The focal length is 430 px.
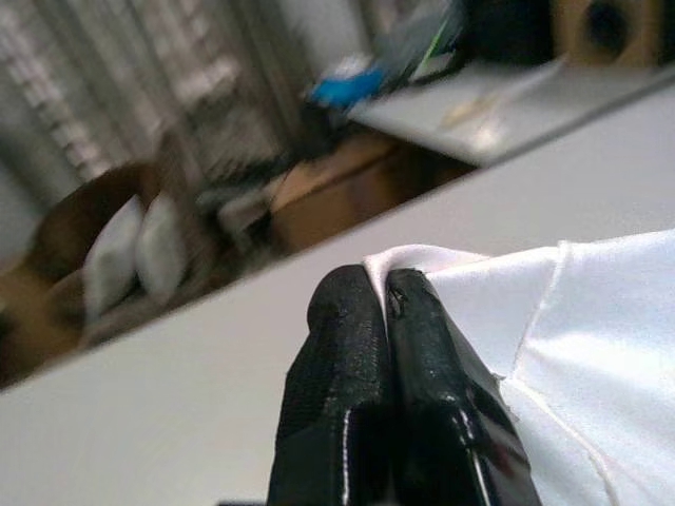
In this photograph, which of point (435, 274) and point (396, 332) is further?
point (435, 274)

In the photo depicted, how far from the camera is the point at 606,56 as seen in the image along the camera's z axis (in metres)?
0.825

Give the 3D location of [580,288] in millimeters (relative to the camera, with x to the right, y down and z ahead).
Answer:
(55, 7, 98)

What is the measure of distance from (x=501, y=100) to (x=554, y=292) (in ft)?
2.934

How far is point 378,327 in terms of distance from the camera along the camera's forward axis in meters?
0.073

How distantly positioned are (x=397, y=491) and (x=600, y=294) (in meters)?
0.068

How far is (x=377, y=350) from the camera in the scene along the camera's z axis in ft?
0.221

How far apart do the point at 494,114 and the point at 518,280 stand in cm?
84.0

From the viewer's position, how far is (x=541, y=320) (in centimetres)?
10.2

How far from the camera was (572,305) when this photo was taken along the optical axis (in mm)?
99

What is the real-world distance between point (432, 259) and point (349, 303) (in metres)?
0.029

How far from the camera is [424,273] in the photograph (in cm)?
9.8

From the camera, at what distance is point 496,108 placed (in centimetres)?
86.5

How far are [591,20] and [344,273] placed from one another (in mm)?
999

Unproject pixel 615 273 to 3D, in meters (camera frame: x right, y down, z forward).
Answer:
(0.063, 0.004, 0.098)

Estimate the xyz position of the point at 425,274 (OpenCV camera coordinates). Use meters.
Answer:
(0.019, 0.004, 0.099)

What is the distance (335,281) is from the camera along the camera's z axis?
86 millimetres

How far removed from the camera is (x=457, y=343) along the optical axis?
0.068m
